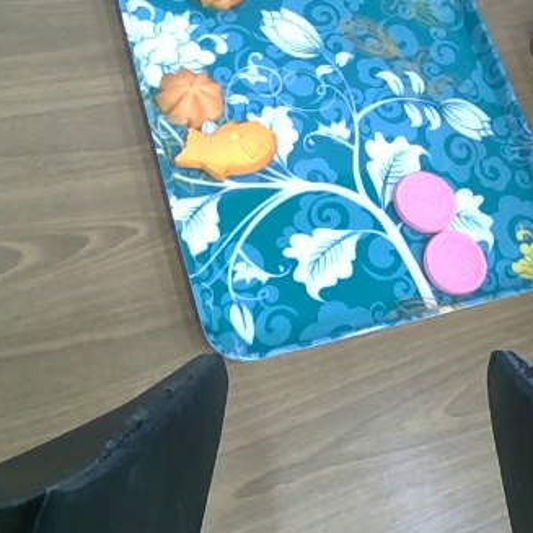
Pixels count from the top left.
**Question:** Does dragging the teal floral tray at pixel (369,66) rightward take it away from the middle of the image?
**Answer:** yes

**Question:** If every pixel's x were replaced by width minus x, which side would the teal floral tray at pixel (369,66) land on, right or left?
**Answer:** left

